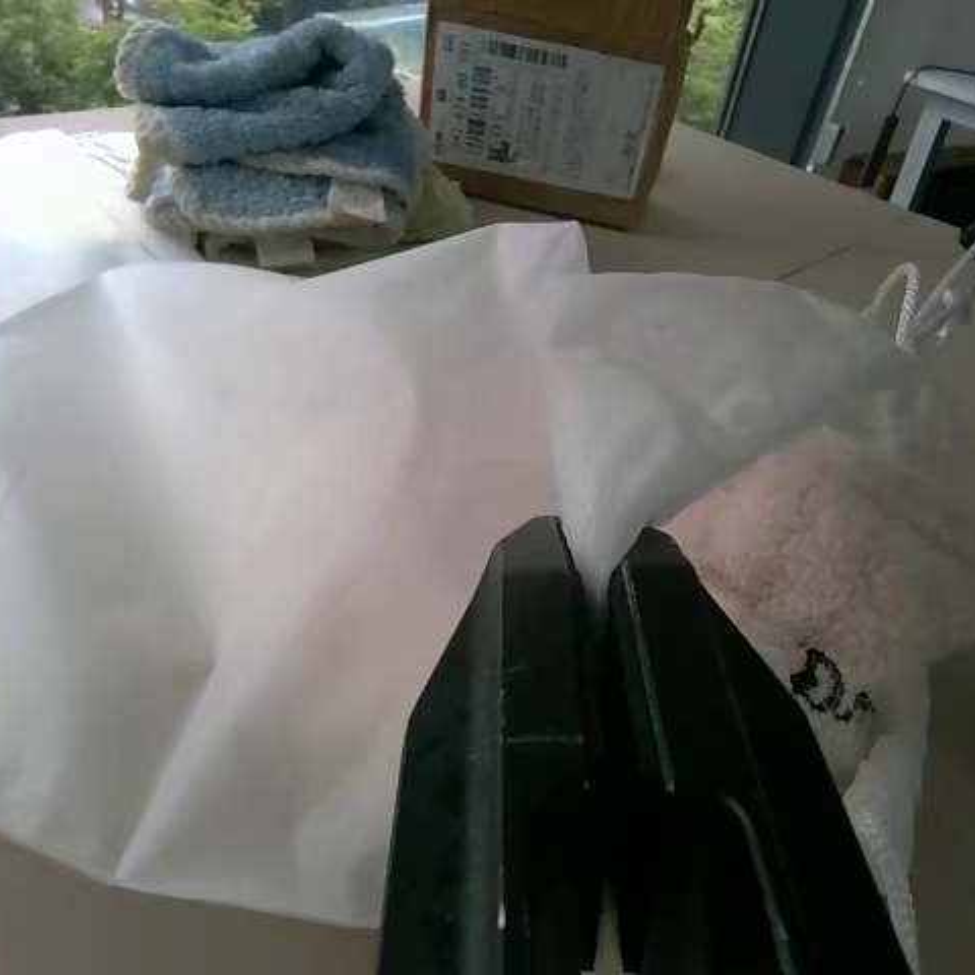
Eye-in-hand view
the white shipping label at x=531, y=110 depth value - 43.7 cm
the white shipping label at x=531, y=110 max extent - 12.1 cm
